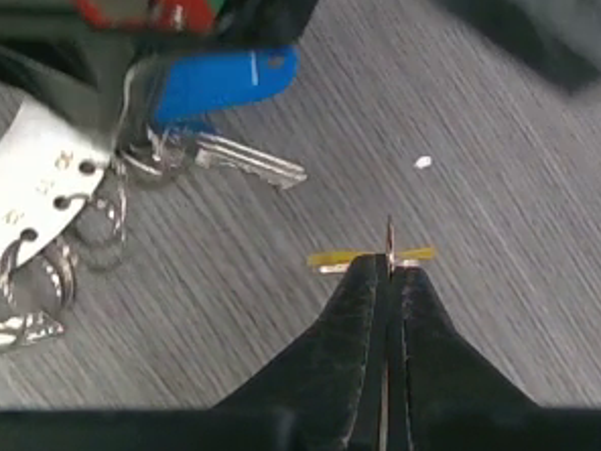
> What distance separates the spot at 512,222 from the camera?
24.7 cm
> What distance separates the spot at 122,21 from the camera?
10.2 cm
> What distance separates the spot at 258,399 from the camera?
8.6 cm
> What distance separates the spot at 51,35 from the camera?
11.5 cm
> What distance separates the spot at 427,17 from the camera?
24.9 cm
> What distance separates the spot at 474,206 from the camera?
24.6 cm
